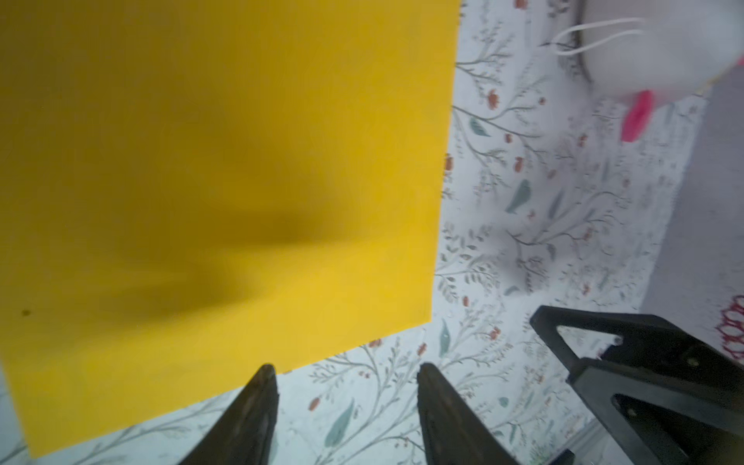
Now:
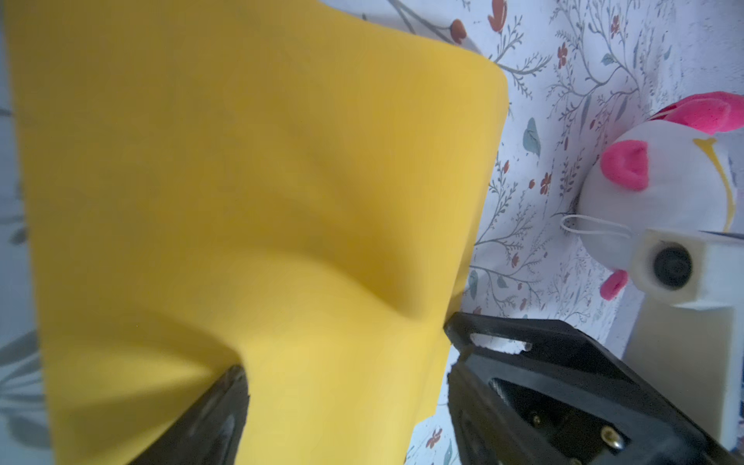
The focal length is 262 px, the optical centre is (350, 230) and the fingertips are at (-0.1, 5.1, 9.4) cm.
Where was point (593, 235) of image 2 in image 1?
[601, 46]
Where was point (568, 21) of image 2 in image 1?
out of view
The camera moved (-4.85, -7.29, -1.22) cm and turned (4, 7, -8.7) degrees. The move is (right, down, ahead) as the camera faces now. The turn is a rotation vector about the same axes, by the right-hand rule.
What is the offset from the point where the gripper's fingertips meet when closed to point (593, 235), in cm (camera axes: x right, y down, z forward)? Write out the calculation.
Match in image 1: (601, 46)
Lens distortion: small, but non-square pixels can throw off triangulation
Depth by eye: about 22.2 cm
Right of the camera: about 20.9 cm
Down from the camera: about 0.4 cm
Offset = (right, down, depth) - fingertips = (20.9, 0.4, 22.2) - (-0.1, 5.1, 9.4) = (21.0, -4.7, 12.8) cm
Is that point where the fingertips would close? no
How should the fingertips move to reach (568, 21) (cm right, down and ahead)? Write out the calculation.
Match in image 1: out of view, so can't triangulate
Depth by eye: about 16.6 cm
Right of the camera: about 14.0 cm
Down from the camera: about -12.5 cm
Offset = (right, down, depth) - fingertips = (14.0, -12.5, 16.6) - (-0.1, 5.1, 9.4) = (14.1, -17.6, 7.2) cm
Is that point where the fingertips would close? no
